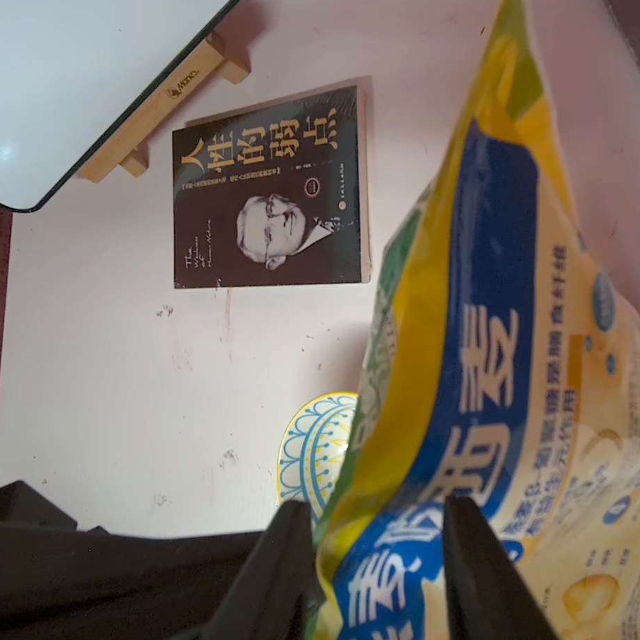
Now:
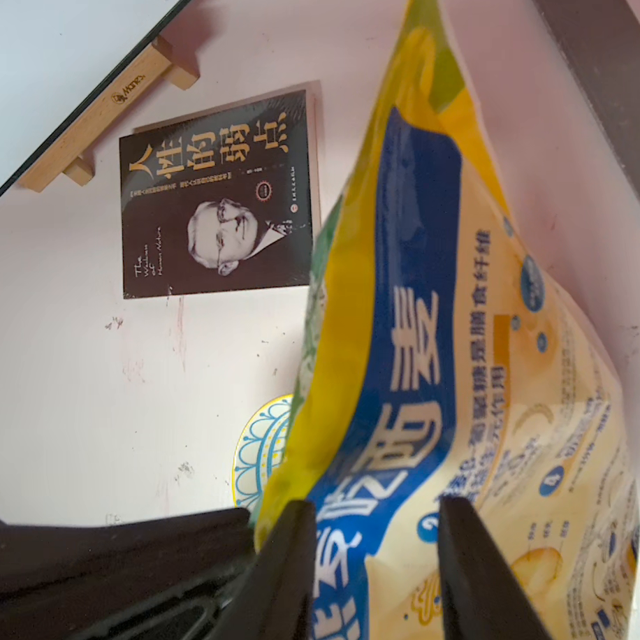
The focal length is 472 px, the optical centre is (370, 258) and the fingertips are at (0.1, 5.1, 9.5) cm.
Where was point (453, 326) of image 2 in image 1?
[531, 347]
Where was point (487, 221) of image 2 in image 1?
[561, 235]
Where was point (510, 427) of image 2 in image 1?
[577, 453]
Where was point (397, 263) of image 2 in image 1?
[469, 280]
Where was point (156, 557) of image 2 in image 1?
[218, 575]
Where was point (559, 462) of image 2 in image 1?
[627, 492]
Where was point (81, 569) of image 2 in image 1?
[147, 582]
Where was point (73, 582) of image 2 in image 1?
[140, 596]
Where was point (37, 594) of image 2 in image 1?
[106, 605]
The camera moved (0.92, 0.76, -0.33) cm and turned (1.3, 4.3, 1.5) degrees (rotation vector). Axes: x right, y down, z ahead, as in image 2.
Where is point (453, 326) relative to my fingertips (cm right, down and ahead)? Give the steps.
Match in image 1: (531, 347)
Lens distortion: small
Without the rotation = (531, 347) rotated by (-1.3, -4.3, -1.5) degrees = (495, 352)
Parallax in x = 495 - 453 = 42 px
Pixels from centre = 495 - 370 = 125 px
Depth = (focal length * move right - pixels from centre * move ahead) / parallax = (472 * 0.92 - 125 * (-0.33)) / 42 = (434.24 - (-41.25)) / 42 = 475.49 / 42 = 11.3 cm
Right of the camera = (x - centre x) * depth / focal length = (453 - 370) * 11.3 / 472 = 2.0 cm
Down from the camera = (y - centre y) * depth / focal length = (326 - 258) * 11.3 / 472 = 1.6 cm
Offset = (right, down, depth) - fingertips = (2.0, 1.6, 11.3) - (0.1, 5.1, 9.5) = (1.9, -3.5, 1.8) cm
If I closed now, would that point be between the fingertips? no
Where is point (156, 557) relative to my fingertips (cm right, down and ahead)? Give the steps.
Match in image 1: (218, 575)
Lens distortion: small
Without the rotation = (218, 575) rotated by (-1.3, -4.3, -1.5) degrees = (184, 604)
Parallax in y = 604 - 557 = 47 px
Pixels from centre = 604 - 258 = 346 px
Depth = (focal length * move down - pixels from centre * move ahead) / parallax = (472 * 0.76 - 346 * (-0.33)) / 47 = (358.72 - (-114.18)) / 47 = 472.9 / 47 = 10.1 cm
Right of the camera ~ -4.6 cm
Down from the camera ~ 6.0 cm
Offset = (right, down, depth) - fingertips = (-4.6, 6.0, 10.1) - (0.1, 5.1, 9.5) = (-4.7, 0.9, 0.6) cm
If I closed now, would that point be between the fingertips? maybe
